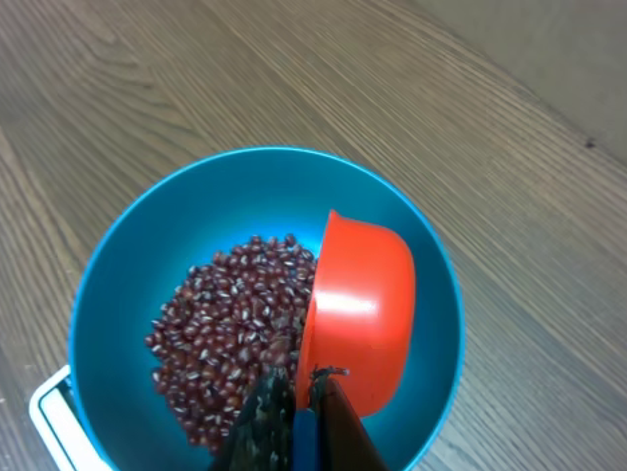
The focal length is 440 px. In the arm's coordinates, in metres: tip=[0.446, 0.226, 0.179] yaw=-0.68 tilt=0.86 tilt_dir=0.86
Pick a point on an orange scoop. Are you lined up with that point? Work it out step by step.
Orange scoop: at (358, 329)
Where the gripper would land if it went straight down: (298, 426)
Error right in the picture ~ 0.013 m
Error up in the picture ~ 0.018 m
Picture right, in the arm's axes = (cos(yaw), sin(yaw)) = (cos(-0.68), sin(-0.68)) = (0.778, -0.629)
Picture up, in the arm's axes = (-sin(yaw), cos(yaw)) = (0.629, 0.778)
Move = error right * picture right + error up * picture up = 0.013 * (0.778, -0.629) + 0.018 * (0.629, 0.778) = (0.021, 0.006) m
Goal = tip + move = (0.446, 0.226) + (0.021, 0.006) = (0.467, 0.232) m
Length of the move = sqrt(0.021**2 + 0.006**2) = 0.022 m
Lined up (within 0.02 m)? 0.022 >= 0.02, so no
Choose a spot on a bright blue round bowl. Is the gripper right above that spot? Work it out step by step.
Bright blue round bowl: at (265, 192)
Where the gripper would land if it went straight down: (298, 426)
Error right in the picture ~ -0.021 m
Error up in the picture ~ 0.117 m
Picture right, in the arm's axes = (cos(yaw), sin(yaw)) = (cos(-0.68), sin(-0.68)) = (0.778, -0.629)
Picture up, in the arm's axes = (-sin(yaw), cos(yaw)) = (0.629, 0.778)
Move = error right * picture right + error up * picture up = -0.021 * (0.778, -0.629) + 0.117 * (0.629, 0.778) = (0.057, 0.104) m
Goal = tip + move = (0.446, 0.226) + (0.057, 0.104) = (0.503, 0.330) m
Length of the move = sqrt(0.057**2 + 0.104**2) = 0.119 m
Lined up (within 0.02 m)? 0.119 >= 0.02, so no
